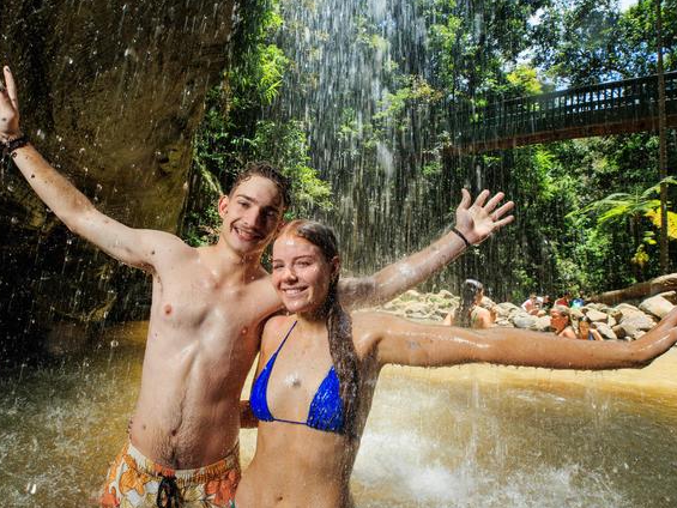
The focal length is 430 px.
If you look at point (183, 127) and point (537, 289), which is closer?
point (183, 127)

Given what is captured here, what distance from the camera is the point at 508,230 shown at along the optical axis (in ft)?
65.7

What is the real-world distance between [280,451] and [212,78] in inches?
209

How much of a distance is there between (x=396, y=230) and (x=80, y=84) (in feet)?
52.1

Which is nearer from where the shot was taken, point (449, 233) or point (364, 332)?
point (364, 332)

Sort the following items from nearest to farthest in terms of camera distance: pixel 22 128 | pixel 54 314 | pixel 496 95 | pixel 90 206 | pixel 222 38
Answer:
pixel 90 206
pixel 22 128
pixel 222 38
pixel 54 314
pixel 496 95

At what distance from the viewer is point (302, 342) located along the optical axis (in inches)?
74.4

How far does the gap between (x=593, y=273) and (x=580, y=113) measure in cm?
1129

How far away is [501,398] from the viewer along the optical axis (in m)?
5.68

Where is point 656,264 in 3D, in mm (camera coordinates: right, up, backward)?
(12044, -412, -16988)

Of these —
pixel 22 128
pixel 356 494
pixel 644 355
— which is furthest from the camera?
pixel 22 128

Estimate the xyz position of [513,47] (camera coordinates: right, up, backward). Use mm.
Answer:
(8029, 9495, -20653)

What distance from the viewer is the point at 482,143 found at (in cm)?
1519

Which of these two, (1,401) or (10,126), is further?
(1,401)

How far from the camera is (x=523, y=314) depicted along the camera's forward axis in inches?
484

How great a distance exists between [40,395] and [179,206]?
3.72 meters

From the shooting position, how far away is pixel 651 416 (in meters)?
5.16

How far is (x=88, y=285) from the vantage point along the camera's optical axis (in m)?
6.95

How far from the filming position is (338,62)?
711 inches

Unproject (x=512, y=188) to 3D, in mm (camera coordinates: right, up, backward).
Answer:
(7660, 2863, -19622)

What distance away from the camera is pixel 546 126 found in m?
13.4

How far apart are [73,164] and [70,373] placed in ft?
8.82

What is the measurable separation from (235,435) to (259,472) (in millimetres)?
352
